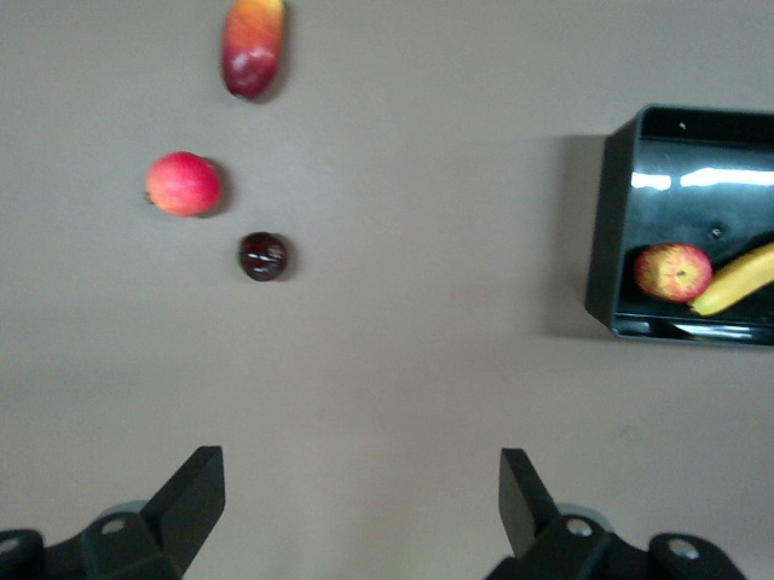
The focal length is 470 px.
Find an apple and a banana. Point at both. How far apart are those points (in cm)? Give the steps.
Apple: at (673, 272), depth ≈ 51.9 cm
Banana: at (751, 271), depth ≈ 54.7 cm
Offset in the image plane ≈ 11.0 cm
Depth offset = 54.7 - 51.9 = 2.8 cm
Total distance = √(offset in the image plane² + depth offset²) = √(11.0² + 2.8²) = 11.4 cm
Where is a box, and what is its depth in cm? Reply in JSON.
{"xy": [686, 172], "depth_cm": 56.7}
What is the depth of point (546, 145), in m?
0.571
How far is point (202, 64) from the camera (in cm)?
57.2
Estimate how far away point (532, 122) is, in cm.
56.8
